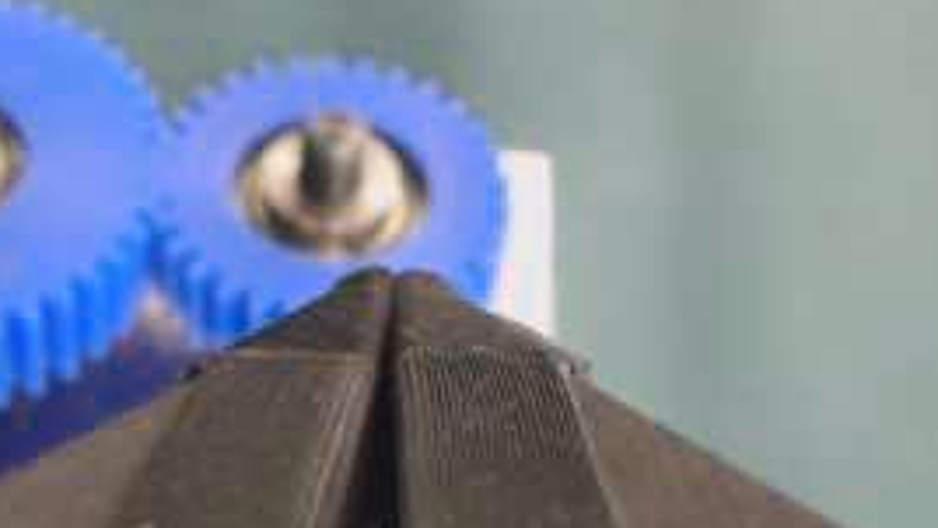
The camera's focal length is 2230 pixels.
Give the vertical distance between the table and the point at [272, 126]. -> 6.5 cm
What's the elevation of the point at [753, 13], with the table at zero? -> 0.0 cm
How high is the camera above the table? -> 34.1 cm
